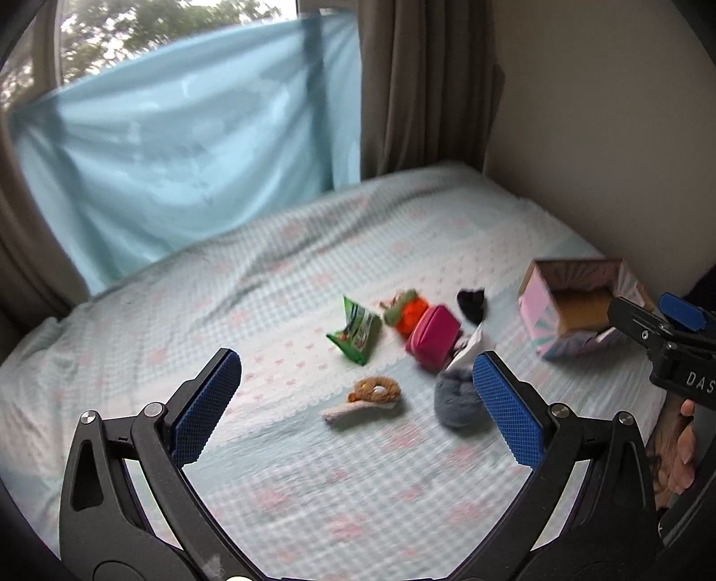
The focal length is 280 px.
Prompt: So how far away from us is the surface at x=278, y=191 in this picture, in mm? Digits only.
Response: 964

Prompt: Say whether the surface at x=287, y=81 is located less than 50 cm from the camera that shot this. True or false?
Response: false

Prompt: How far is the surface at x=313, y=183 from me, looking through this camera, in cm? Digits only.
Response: 101.9

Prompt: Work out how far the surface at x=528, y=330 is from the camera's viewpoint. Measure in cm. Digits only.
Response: 47.3

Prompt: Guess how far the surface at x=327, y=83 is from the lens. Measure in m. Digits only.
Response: 0.801

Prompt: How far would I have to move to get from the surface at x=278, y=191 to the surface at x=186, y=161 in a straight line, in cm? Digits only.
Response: 36.6

